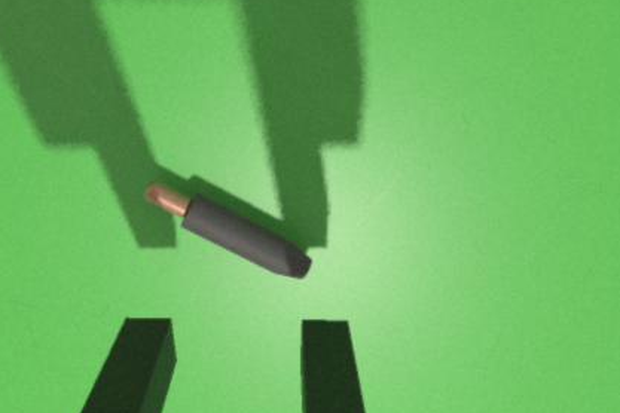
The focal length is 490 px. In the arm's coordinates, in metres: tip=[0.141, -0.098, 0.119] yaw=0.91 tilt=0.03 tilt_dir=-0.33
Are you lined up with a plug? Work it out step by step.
Plug: pixel (232, 231)
Spot straight below the gripper: (244, 274)
Gap right in the picture ≈ -0.002 m
Gap up in the picture ≈ 0.017 m
Picture right, in the arm's axes = (cos(yaw), sin(yaw)) = (cos(0.91), sin(0.91)) = (0.614, 0.790)
Picture up, in the arm's axes = (-sin(yaw), cos(yaw)) = (-0.790, 0.614)
Move = gap right · picture right + gap up · picture up = -0.002 · (0.614, 0.790) + 0.017 · (-0.790, 0.614) = (-0.015, 0.009) m
New position = tip + move = (0.141, -0.098) + (-0.015, 0.009) = (0.126, -0.089) m
Length of the move = √((-0.015)² + 0.009²) = 0.017 m
Lined up (within 0.02 m)? 0.017 < 0.02, so yes
